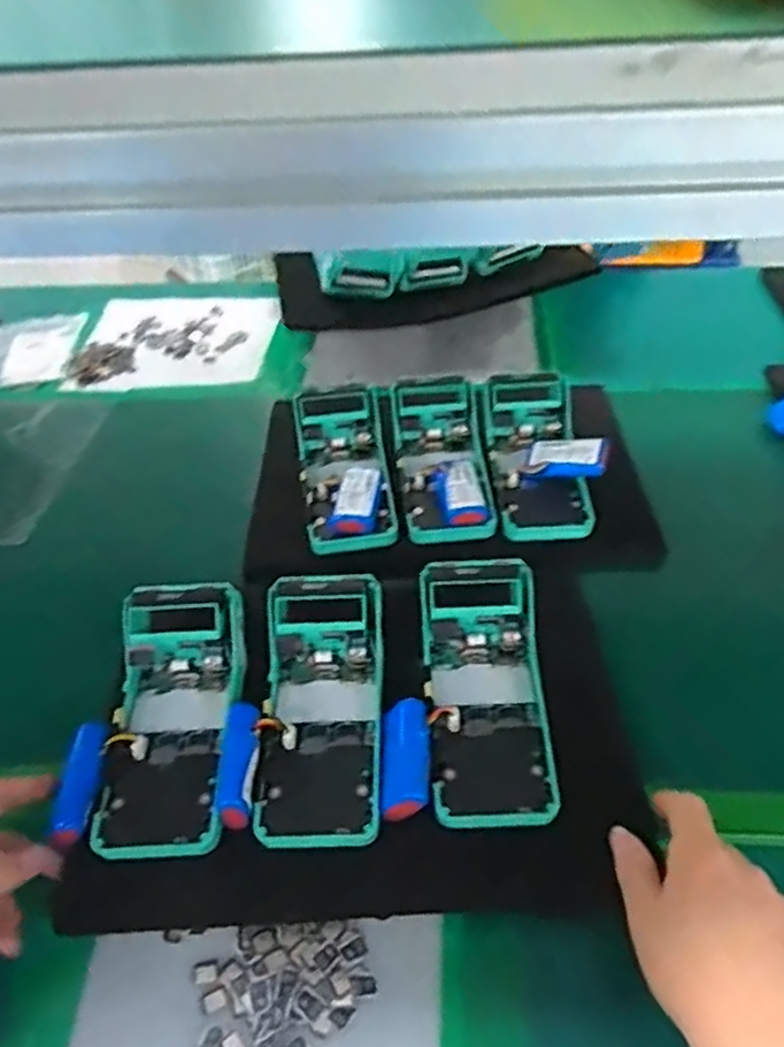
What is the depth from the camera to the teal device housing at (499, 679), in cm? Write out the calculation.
Edges: (479, 561), (498, 828)
Real span across the line of sight ≈ 17.5 cm
Span in pixels = √((498 - 479)² + (828 - 561)²) = 268 px
Focal length ≈ 740 px
Depth = focal length · real span / span in pixels = 740 · 17.5 / 268 = 48.3 cm
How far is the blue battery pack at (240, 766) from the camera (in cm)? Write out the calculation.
Edges: (243, 702), (230, 829)
Real span across the line of sight ≈ 7.8 cm
Span in pixels = √((243 - 230)² + (829 - 702)²) = 128 px
Depth = focal length · real span / span in pixels = 740 · 7.8 / 128 = 45.1 cm
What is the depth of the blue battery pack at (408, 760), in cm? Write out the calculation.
Edges: (405, 699), (405, 819)
Real span across the line of sight ≈ 7.3 cm
Span in pixels = 819 - 699 = 120 px
Depth = focal length · real span / span in pixels = 740 · 7.3 / 120 = 45.0 cm
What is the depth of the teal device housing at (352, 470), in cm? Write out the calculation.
Edges: (333, 390), (356, 552)
Real span across the line of sight ≈ 14.4 cm
Span in pixels = √((356 - 333)² + (552 - 390)²) = 164 px
Depth = focal length · real span / span in pixels = 740 · 14.4 / 164 = 65.0 cm
